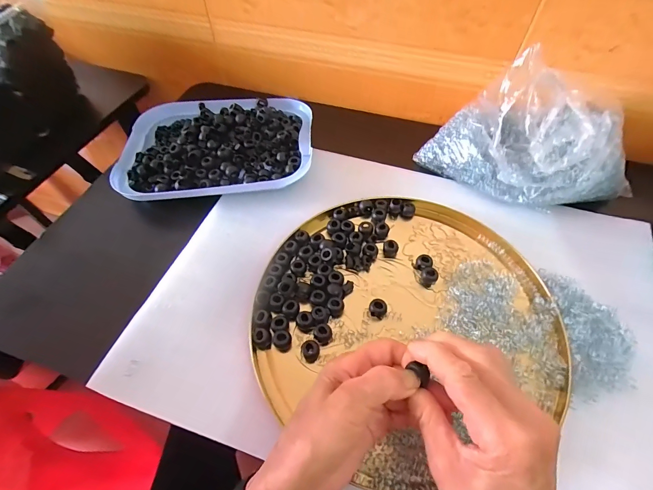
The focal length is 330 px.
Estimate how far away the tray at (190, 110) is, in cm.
46.6
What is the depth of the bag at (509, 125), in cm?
37.8
